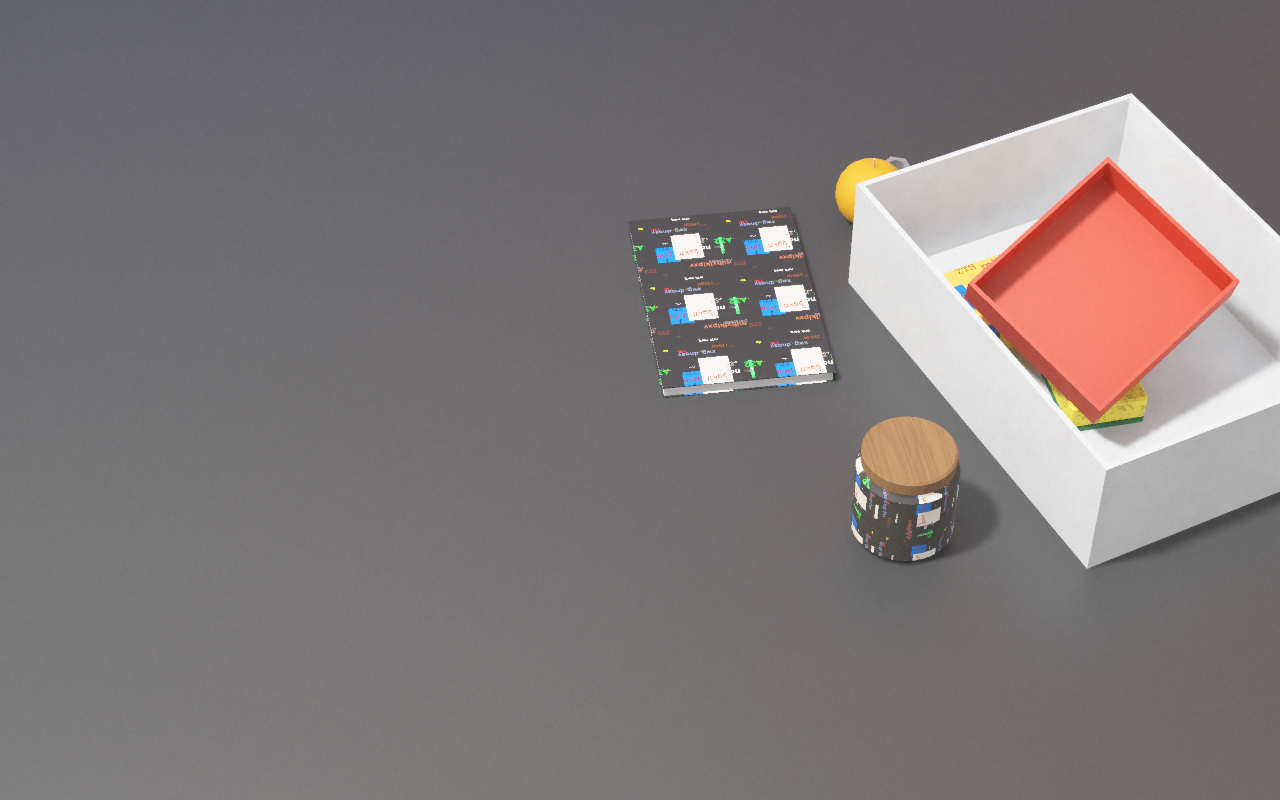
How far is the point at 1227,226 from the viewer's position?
225.4 centimetres

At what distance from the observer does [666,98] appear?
8.290 ft

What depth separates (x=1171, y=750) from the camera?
1941mm

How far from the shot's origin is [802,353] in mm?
2241

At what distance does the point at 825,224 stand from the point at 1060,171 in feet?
0.751

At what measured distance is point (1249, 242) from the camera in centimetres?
223.1

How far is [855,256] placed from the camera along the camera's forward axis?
229.6cm

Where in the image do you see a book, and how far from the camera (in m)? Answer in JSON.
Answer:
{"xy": [729, 303], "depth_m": 2.288}

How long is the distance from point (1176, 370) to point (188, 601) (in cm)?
90.2

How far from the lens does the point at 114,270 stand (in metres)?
2.338

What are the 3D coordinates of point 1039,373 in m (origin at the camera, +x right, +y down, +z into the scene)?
(0.361, -0.024, 2.238)

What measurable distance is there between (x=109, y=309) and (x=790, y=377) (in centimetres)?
63.6

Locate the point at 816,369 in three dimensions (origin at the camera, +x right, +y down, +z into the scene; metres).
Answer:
(0.159, -0.027, 2.226)

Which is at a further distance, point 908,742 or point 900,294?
point 900,294

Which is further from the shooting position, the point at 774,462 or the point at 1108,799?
the point at 774,462

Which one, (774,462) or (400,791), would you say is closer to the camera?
(400,791)

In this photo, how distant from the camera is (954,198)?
2312mm

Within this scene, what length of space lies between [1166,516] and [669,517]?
419 mm
